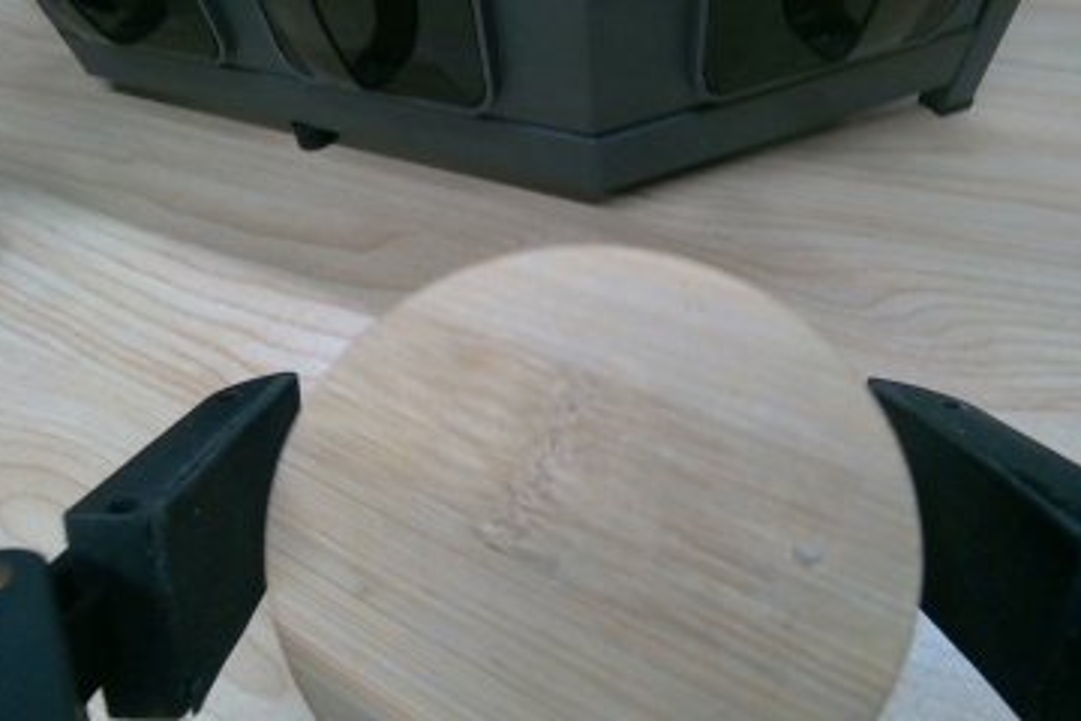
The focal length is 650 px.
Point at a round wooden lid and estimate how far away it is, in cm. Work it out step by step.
Position in the image: (593, 530)
Endpoints: (277, 483), (908, 483)
Apparent span = 908 - 277 = 631 px
True span: about 6.3 cm
Depth = focal length * true span / apparent span = 650 * 6.3 / 631 = 6.5 cm
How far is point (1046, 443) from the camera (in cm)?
15.3
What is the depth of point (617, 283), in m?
0.084
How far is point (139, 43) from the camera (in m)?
0.239
